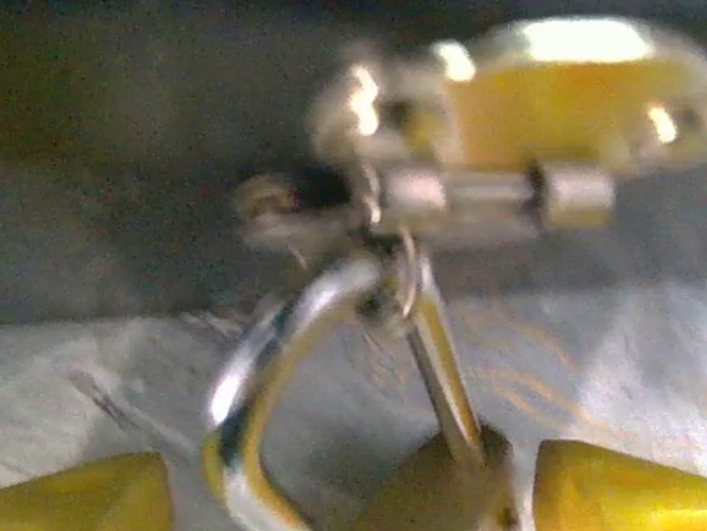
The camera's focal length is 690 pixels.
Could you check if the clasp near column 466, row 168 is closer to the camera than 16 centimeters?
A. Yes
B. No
A
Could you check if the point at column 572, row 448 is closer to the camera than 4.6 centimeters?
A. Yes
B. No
B
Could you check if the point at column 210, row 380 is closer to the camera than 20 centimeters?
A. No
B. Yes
B
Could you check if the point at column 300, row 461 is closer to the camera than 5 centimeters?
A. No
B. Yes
A
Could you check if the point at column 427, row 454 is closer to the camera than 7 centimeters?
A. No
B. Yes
A
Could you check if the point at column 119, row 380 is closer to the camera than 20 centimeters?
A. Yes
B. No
A
